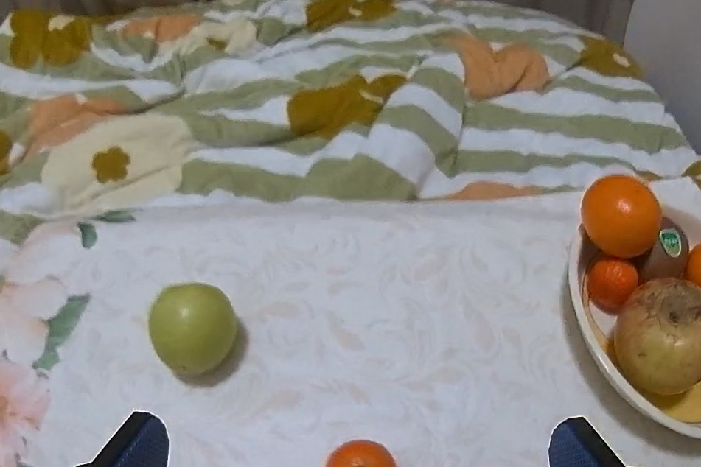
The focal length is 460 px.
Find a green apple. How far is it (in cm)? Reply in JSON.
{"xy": [189, 320], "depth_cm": 24.3}
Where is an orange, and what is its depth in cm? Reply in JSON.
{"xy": [620, 208], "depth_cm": 25.4}
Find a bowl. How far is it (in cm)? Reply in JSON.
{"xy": [693, 414], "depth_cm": 23.8}
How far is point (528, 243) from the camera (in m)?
0.329
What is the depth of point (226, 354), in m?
0.262
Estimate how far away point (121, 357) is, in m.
0.276
